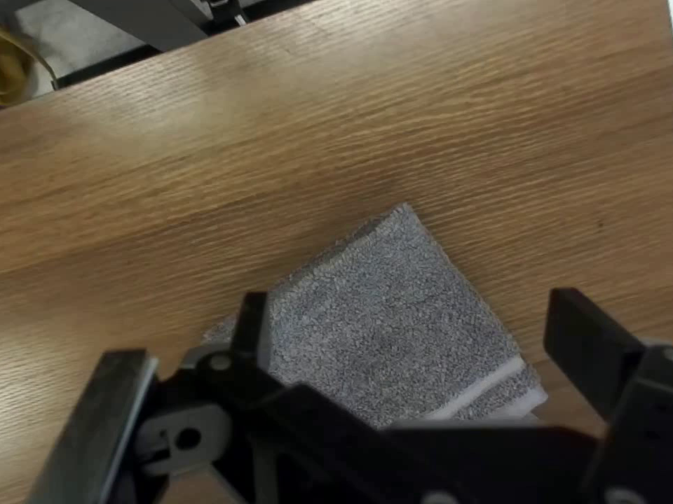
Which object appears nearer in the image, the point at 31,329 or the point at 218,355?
the point at 218,355

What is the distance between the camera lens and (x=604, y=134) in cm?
34.6

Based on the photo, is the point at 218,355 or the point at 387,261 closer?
the point at 218,355

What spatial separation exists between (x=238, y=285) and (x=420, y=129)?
0.551 ft

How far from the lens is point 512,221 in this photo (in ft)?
1.173

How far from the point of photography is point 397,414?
368 millimetres

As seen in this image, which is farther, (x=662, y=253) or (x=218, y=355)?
(x=662, y=253)

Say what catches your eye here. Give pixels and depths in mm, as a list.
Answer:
- towel [394, 328]: 355 mm

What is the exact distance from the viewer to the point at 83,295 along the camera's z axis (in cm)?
37.2

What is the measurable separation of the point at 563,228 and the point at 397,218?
12.0 centimetres

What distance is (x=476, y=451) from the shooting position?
0.089m

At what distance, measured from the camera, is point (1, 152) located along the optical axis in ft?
1.155

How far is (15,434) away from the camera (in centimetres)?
39.6

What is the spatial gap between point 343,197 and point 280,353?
0.387ft

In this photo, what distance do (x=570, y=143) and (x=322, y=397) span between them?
315 mm

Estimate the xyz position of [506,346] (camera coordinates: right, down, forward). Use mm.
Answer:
(115, 65, 352)

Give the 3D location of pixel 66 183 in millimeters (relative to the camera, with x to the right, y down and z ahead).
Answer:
(-189, -48, 356)

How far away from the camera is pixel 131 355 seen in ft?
0.361
